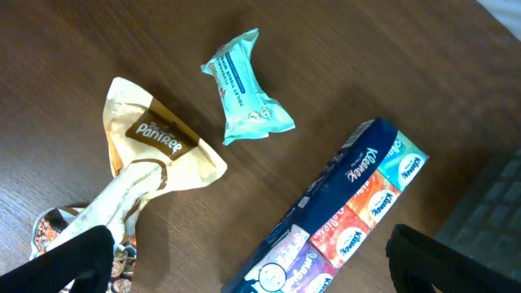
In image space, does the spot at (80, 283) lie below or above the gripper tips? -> In the 2D image, the spot at (80, 283) is below the gripper tips.
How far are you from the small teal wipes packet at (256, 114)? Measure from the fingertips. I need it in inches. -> My estimate: 8 in.
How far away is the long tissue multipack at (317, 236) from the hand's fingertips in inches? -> 7 in from the fingertips.
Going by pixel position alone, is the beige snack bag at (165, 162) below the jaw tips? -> No.
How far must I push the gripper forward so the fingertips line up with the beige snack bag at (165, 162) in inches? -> Something like 6 in.
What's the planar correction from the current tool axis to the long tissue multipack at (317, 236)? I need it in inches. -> The gripper should go 2 in to the right and 5 in down.
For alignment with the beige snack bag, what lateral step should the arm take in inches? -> Should be 4 in to the left.
